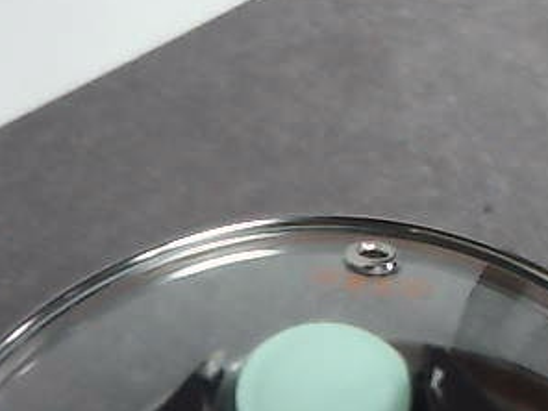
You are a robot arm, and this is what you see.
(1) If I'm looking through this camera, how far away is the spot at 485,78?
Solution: 58.7 centimetres
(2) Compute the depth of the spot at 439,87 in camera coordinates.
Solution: 57.7 centimetres
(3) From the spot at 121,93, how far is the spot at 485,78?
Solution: 25.5 centimetres
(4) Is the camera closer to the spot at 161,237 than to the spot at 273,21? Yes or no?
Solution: yes
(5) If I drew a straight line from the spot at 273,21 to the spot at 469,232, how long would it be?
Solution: 27.3 centimetres
